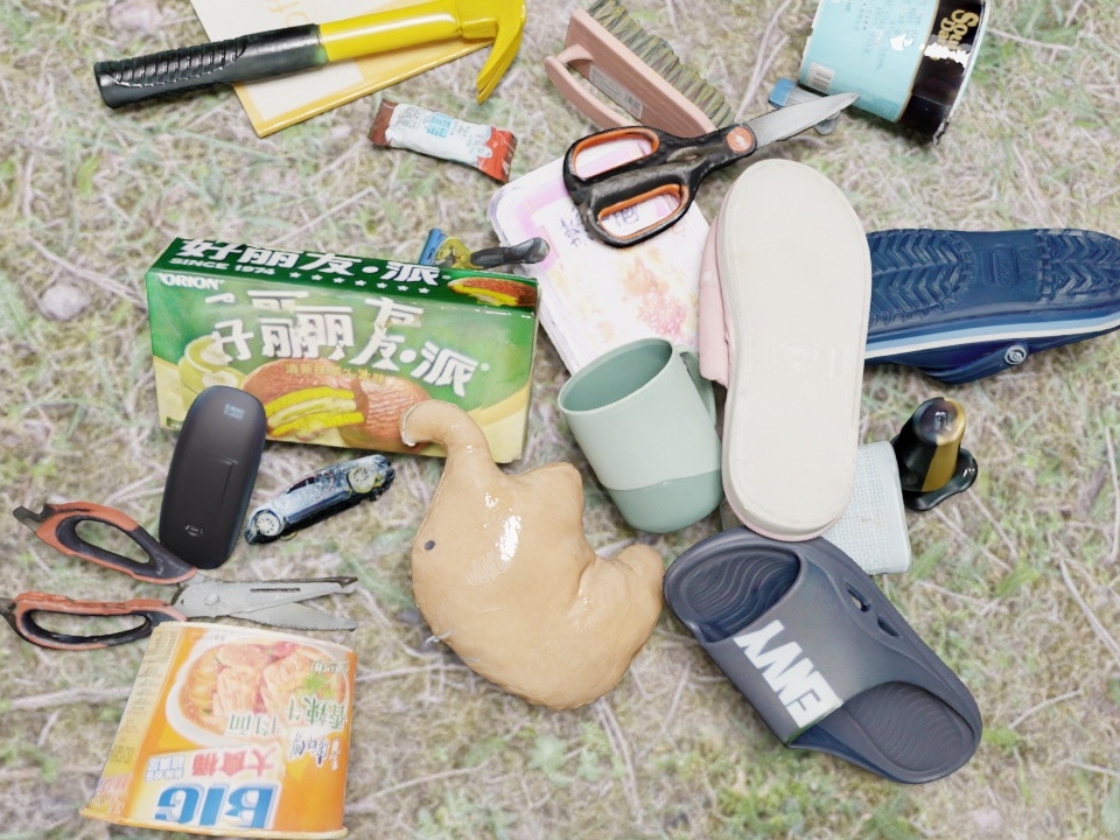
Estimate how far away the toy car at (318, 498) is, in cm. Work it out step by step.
Edges: (243, 532), (393, 467)
Physical size ≈ 10.9 cm
Apparent size = √((393 − 243)² + (532 − 467)²) = 163 px
Focal length ≈ 1070 px
Depth = focal length × physical size ÷ apparent size = 1070 × 10.9 ÷ 163 = 71.6 cm
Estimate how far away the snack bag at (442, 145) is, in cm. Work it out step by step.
Edges: (375, 118), (512, 159)
Physical size ≈ 10.4 cm
Apparent size = √((512 − 375)² + (159 − 118)²) = 143 px
Depth = focal length × physical size ÷ apparent size = 1070 × 10.4 ÷ 143 = 77.8 cm
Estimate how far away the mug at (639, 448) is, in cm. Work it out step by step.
Edges: (609, 351), (702, 519)
Physical size ≈ 12.5 cm
Apparent size = √((702 − 609)² + (519 − 351)²) = 192 px
Depth = focal length × physical size ÷ apparent size = 1070 × 12.5 ÷ 192 = 69.7 cm
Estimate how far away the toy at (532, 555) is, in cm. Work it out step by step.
Edges: (412, 407), (606, 693)
Physical size ≈ 22.3 cm
Apparent size = √((606 − 412)² + (693 − 407)²) = 346 px
Depth = focal length × physical size ÷ apparent size = 1070 × 22.3 ÷ 346 = 69.0 cm
